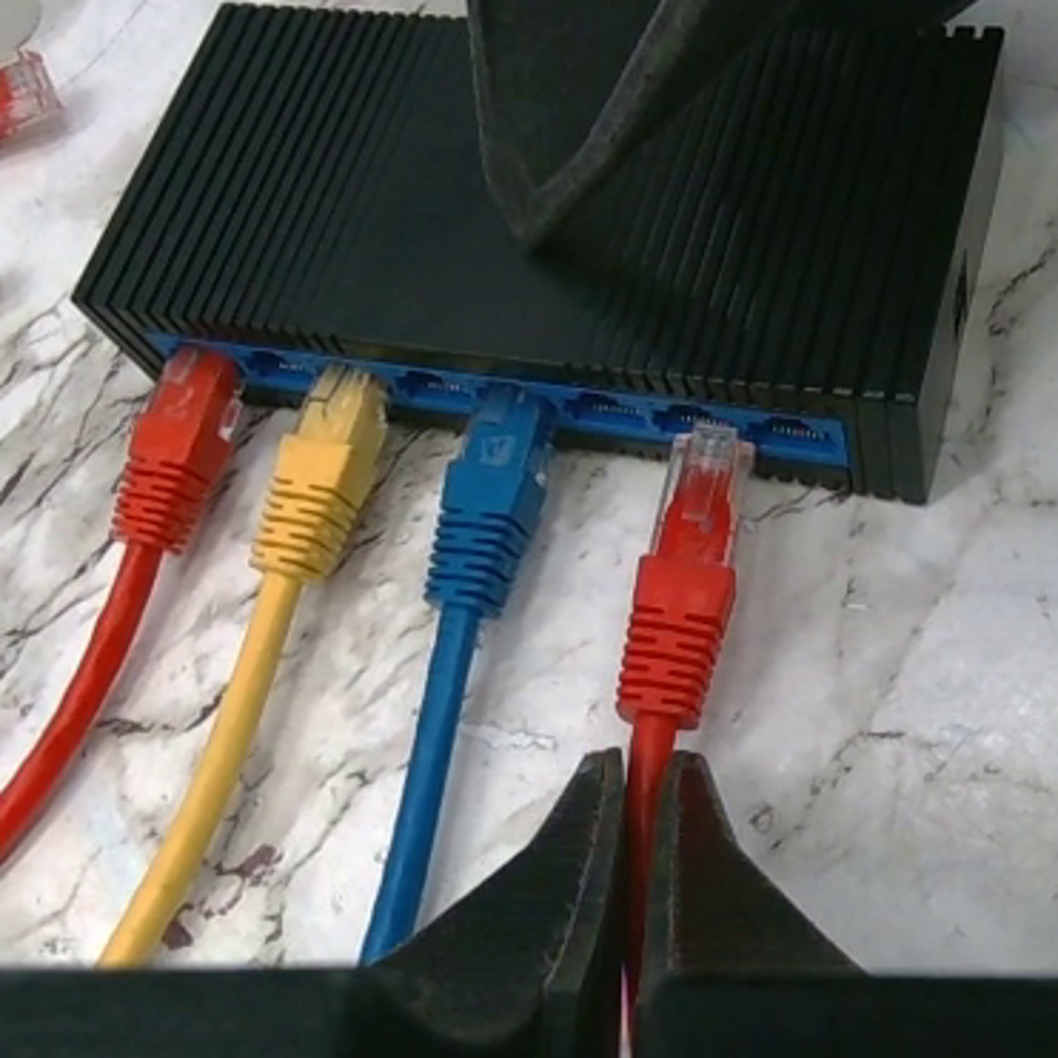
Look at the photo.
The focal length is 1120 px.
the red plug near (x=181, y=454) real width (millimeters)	14
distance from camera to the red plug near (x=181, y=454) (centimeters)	18
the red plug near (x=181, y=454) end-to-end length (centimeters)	3
